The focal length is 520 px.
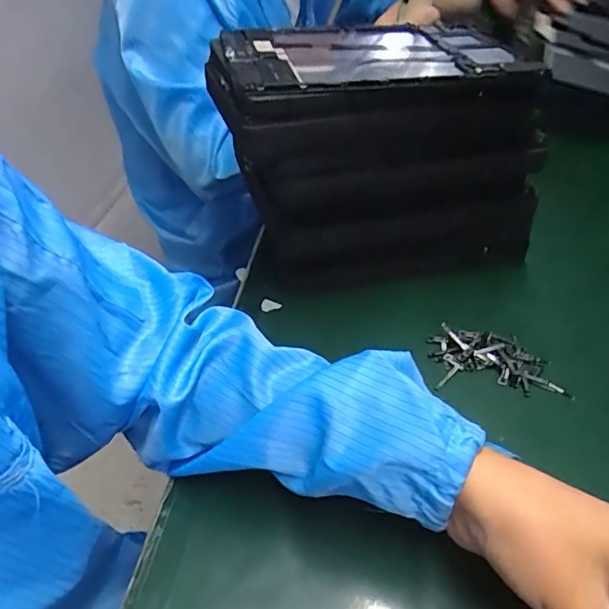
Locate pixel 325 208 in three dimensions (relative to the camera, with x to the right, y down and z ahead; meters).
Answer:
(0.018, -0.080, 0.435)

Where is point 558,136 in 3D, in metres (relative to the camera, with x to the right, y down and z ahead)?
(0.408, -0.269, 0.836)

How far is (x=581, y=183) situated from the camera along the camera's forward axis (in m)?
0.947

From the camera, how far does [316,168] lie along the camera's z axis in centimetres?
40.6

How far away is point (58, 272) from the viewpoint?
0.883 feet

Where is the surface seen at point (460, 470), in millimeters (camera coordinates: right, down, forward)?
(74, 79, 248)

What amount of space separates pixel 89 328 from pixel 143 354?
0.045 m

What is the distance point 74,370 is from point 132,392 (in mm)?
35

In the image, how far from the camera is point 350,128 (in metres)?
0.391

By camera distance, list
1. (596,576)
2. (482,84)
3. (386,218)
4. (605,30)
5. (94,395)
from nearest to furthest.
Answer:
(596,576), (94,395), (482,84), (386,218), (605,30)

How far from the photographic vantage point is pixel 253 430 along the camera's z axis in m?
0.297

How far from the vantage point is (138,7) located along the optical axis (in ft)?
2.050

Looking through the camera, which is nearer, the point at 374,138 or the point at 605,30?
the point at 374,138

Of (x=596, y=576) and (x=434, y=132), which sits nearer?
(x=596, y=576)

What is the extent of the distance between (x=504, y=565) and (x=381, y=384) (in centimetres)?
10.0

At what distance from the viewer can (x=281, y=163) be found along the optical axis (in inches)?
15.35

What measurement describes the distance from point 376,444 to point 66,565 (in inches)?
6.95

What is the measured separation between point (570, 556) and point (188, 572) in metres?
0.197

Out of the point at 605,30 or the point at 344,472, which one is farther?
the point at 605,30

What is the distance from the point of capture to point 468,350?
426mm

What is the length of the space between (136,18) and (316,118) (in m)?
0.400

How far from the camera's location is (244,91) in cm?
35.8

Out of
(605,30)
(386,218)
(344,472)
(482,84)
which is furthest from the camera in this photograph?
(605,30)
